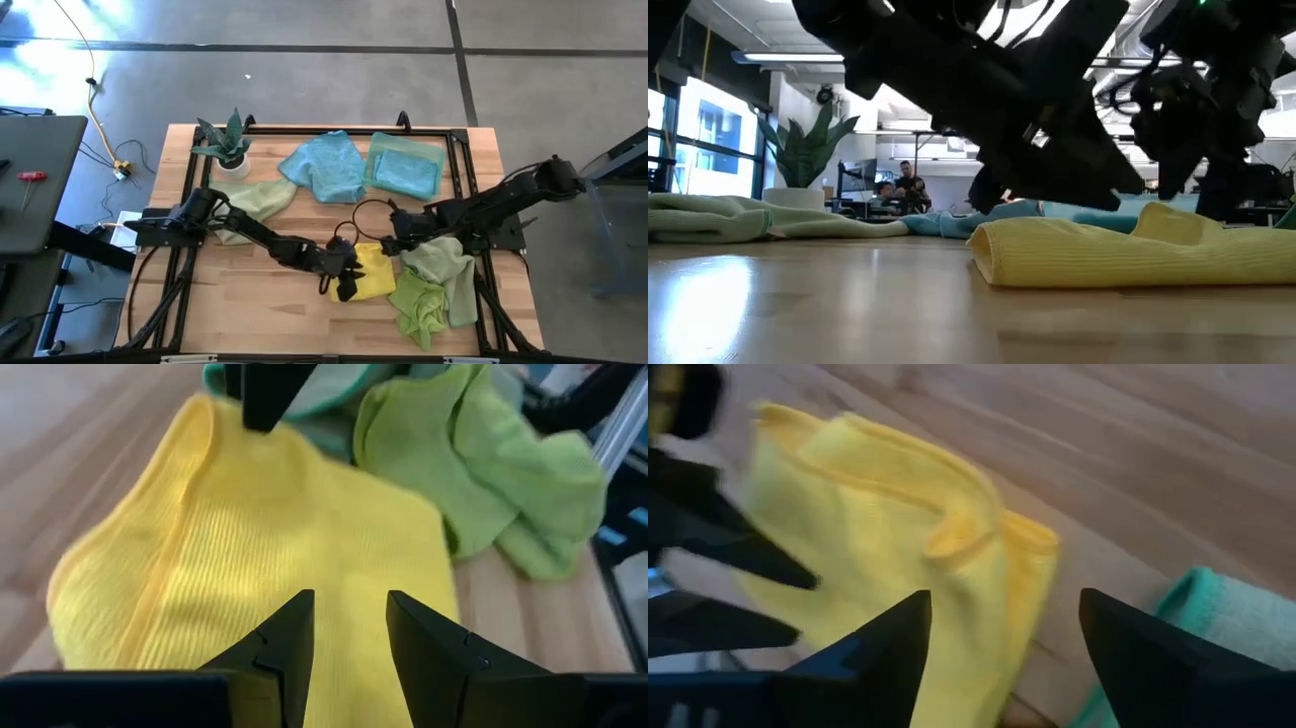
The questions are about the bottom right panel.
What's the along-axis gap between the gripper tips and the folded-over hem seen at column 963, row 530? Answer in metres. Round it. 0.03m.
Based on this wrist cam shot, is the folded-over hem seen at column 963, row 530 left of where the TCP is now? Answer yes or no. Yes.
